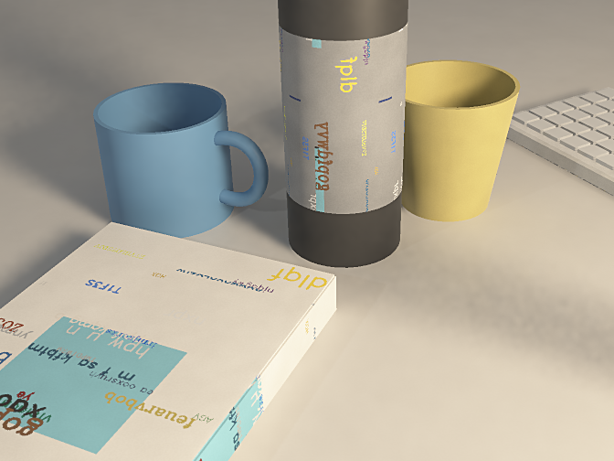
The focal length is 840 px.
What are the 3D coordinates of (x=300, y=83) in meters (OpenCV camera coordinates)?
(-0.004, -0.085, 0.489)

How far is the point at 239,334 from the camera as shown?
0.446 metres

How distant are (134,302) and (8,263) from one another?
132mm

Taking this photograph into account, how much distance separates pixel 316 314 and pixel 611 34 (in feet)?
2.003

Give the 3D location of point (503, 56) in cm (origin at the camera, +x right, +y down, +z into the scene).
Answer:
(20.3, -18.0, 87.0)

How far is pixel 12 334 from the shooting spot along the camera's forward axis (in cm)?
45.2

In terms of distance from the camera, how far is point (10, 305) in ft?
1.558

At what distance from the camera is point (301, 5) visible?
463 mm

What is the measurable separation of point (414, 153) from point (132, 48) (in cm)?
46.7

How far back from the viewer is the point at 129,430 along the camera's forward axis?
1.273 ft

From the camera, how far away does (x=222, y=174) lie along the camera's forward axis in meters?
0.582

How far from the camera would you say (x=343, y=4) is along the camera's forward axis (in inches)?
17.90

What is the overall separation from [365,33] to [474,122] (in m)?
0.112

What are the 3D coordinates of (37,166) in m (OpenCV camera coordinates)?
(-0.217, -0.051, 0.680)

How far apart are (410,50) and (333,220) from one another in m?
0.420

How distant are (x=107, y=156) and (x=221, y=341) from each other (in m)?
0.184

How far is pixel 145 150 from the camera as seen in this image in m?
0.544

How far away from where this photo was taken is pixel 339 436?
415 millimetres
